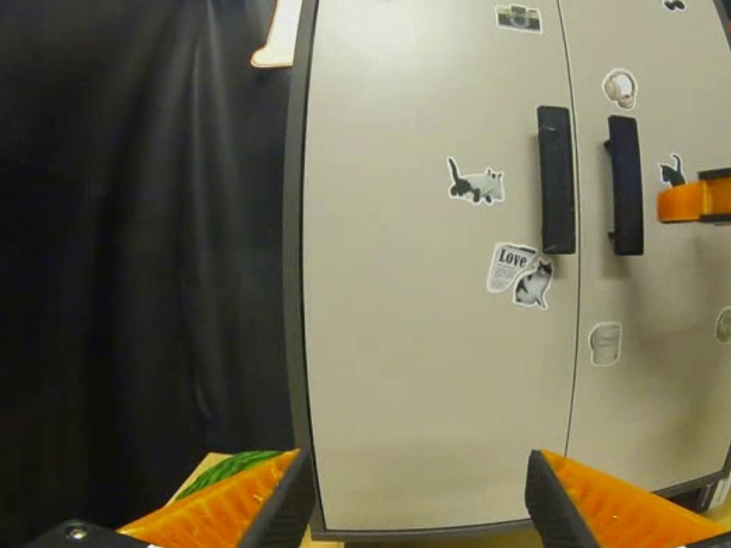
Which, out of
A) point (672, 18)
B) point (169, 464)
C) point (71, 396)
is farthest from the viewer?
point (169, 464)

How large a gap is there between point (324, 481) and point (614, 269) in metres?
0.348

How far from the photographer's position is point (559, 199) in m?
0.325

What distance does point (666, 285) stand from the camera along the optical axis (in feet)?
1.143

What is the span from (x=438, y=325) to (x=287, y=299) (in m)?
0.128

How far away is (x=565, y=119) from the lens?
0.314 m

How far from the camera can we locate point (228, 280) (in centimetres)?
93.6

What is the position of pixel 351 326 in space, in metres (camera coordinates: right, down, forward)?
(-0.012, 0.049, 0.368)

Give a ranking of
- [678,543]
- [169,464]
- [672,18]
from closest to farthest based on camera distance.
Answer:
[678,543]
[672,18]
[169,464]

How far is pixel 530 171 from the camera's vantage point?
352 millimetres

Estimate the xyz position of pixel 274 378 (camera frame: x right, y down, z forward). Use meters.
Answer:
(-0.207, 0.264, 0.965)

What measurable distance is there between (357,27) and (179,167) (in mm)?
676

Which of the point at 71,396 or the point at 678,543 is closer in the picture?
the point at 678,543

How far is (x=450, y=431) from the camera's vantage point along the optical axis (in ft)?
1.217

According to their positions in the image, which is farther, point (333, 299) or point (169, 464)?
point (169, 464)

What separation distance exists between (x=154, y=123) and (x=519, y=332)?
2.690ft

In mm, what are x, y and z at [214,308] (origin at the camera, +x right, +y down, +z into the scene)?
(-335, 86, 946)

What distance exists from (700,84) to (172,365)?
106.8cm

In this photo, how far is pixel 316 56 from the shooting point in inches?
13.90

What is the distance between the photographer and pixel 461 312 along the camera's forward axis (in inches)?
14.29

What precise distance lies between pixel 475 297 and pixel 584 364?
0.127 metres

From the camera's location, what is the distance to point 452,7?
0.344 meters

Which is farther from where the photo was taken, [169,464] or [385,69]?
[169,464]
